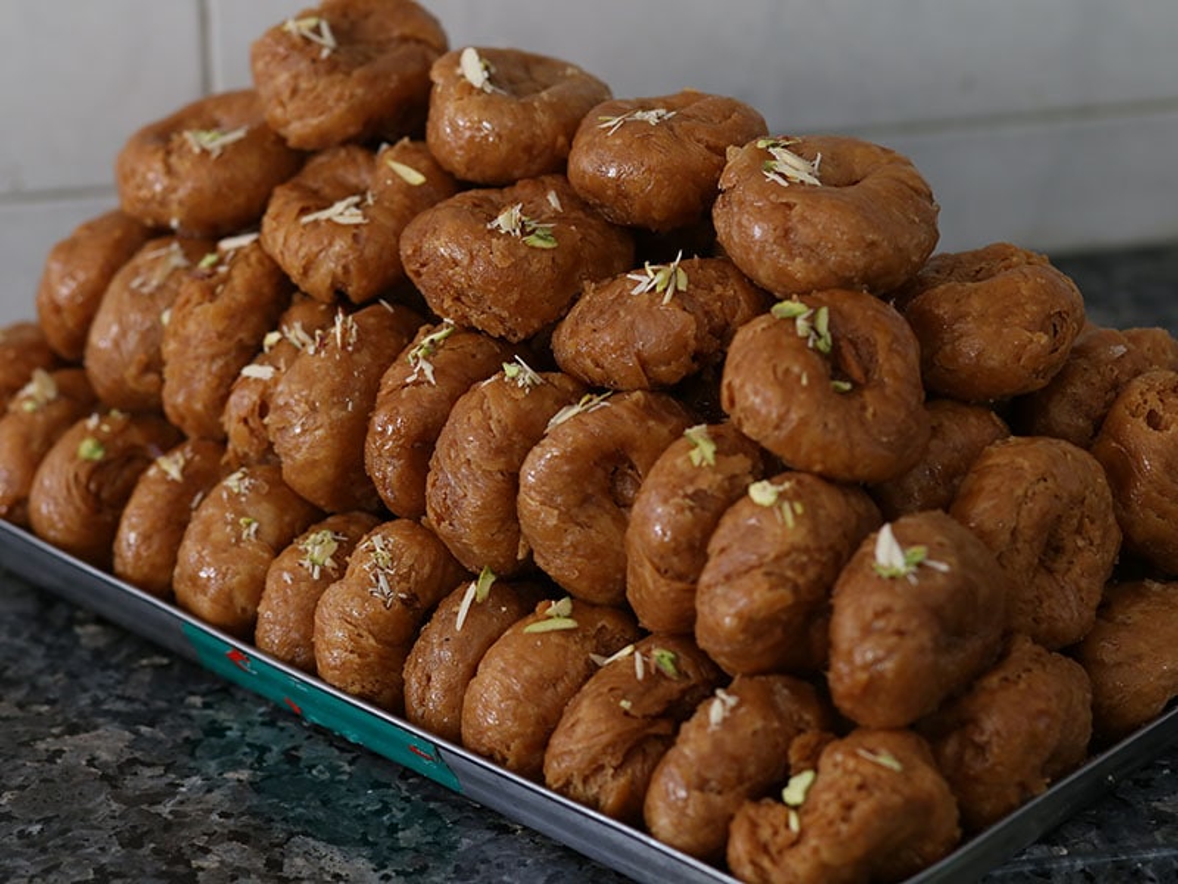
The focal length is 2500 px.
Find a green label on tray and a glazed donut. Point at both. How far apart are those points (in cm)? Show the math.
Green label on tray: at (320, 706), depth ~ 79.7 cm
Glazed donut: at (510, 255), depth ~ 77.3 cm
Gap across the image ~ 15.5 cm
Depth gap = 79.7 - 77.3 = 2.4 cm
Straight-line distance = sqrt(gap across the image**2 + depth gap**2) = sqrt(15.5**2 + 2.4**2) = 15.7 cm
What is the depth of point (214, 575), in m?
0.834
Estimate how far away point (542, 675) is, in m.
0.742
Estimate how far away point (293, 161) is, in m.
0.905
